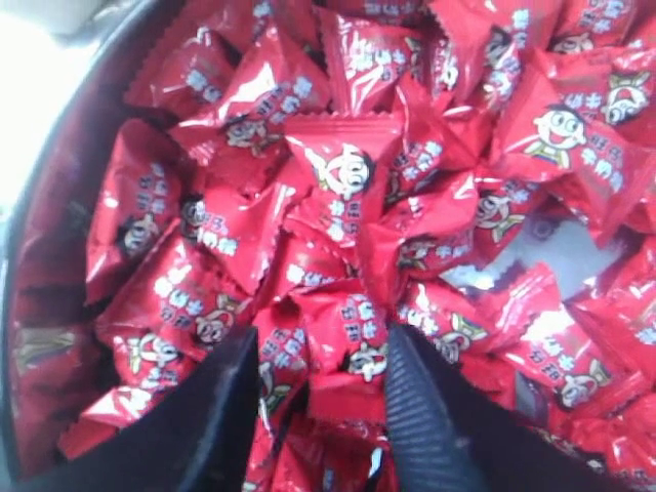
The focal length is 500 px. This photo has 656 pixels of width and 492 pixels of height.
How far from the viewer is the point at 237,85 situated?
125mm

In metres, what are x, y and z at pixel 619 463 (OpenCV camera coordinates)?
(0.071, 0.058, 0.123)

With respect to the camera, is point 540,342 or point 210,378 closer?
point 210,378

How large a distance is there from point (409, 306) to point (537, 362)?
3.6 centimetres

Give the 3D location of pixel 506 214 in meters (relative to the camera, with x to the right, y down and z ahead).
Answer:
(0.050, -0.003, 0.141)

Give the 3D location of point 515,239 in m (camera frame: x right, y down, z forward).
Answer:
(0.055, 0.004, 0.149)

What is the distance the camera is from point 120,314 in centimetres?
13.3

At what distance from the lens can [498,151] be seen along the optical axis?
4.79 inches

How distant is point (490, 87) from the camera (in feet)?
0.405

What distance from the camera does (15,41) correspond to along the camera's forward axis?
0.511 feet

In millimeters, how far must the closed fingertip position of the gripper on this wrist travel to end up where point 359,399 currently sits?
14

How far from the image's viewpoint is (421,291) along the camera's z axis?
134 mm

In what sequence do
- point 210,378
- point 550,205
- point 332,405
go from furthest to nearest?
point 550,205 → point 332,405 → point 210,378

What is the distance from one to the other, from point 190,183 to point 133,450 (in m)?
0.088

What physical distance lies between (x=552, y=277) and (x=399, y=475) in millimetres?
65

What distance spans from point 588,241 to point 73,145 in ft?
0.472

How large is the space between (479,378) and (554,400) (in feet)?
0.073

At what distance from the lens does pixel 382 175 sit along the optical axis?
0.428 feet

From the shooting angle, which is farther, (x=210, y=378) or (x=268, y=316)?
(x=268, y=316)

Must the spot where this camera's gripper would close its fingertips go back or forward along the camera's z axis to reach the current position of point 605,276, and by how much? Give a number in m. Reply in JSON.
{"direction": "forward", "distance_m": 0.028}

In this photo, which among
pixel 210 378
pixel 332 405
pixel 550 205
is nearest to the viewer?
pixel 210 378

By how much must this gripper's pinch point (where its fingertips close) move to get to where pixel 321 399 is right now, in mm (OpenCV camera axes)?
(-1, 10, 1)

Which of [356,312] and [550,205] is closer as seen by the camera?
[356,312]

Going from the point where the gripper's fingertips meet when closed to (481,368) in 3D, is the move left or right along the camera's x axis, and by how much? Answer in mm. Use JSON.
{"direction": "right", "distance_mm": 42}

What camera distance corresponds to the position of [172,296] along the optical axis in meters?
0.132

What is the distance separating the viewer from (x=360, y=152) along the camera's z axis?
12.8 cm

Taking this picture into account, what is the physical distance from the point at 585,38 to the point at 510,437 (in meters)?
0.110
